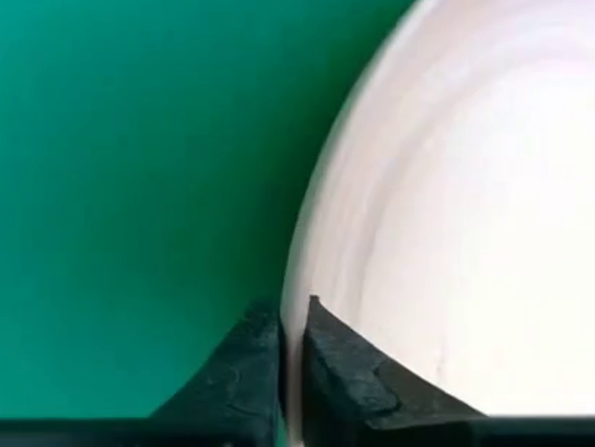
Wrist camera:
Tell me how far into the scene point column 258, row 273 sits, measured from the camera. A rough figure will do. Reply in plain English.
Point column 258, row 273 sits 13 cm from the camera.
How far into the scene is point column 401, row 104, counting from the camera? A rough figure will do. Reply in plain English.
The camera is separated from point column 401, row 104 by 13 cm.
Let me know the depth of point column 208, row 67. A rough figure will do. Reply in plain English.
The range from the camera to point column 208, row 67 is 11 cm.
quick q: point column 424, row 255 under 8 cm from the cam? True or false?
False.
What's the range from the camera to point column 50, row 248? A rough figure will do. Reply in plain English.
The camera's distance to point column 50, row 248 comes out to 11 cm.
